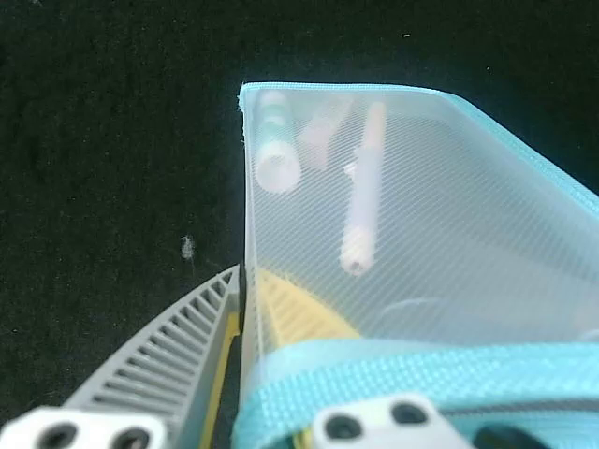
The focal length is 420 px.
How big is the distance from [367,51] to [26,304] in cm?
24.4

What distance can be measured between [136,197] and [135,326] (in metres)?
0.073

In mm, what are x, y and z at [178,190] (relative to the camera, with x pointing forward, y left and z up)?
(247, 64, 17)

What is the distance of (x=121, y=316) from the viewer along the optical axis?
237mm

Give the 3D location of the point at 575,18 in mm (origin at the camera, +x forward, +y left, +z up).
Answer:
(264, -178, 125)

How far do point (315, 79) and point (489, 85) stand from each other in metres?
0.105

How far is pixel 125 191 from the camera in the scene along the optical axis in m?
0.246

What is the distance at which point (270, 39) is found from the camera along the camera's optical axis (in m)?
0.258

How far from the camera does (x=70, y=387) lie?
233 mm

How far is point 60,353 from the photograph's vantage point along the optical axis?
0.769 feet

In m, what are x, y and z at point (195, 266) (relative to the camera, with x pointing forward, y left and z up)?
(0.242, 0.053, -0.027)

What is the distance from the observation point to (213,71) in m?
0.255

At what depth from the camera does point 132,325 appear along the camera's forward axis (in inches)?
9.33

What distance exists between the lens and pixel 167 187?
24.7 cm

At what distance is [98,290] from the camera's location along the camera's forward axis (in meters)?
0.239

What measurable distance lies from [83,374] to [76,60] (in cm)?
18.1

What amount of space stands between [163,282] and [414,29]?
21.2 centimetres

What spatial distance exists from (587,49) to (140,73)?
27.3 centimetres
